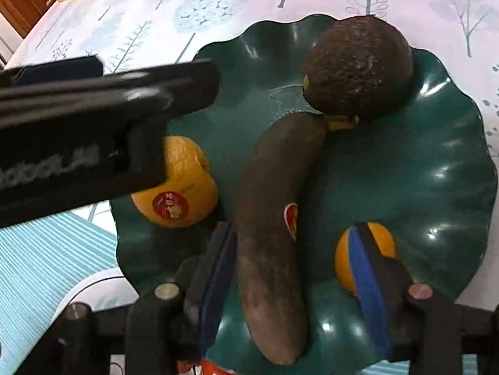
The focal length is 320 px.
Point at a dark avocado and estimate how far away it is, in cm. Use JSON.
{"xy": [359, 68], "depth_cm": 17.2}
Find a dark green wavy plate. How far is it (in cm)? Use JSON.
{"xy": [447, 154], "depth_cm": 17.5}
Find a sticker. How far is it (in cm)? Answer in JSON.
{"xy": [171, 208], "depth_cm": 16.1}
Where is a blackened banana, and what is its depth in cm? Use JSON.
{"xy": [270, 237], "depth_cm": 14.8}
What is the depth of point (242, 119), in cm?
22.4
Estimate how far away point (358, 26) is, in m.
0.170
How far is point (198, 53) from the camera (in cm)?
23.6
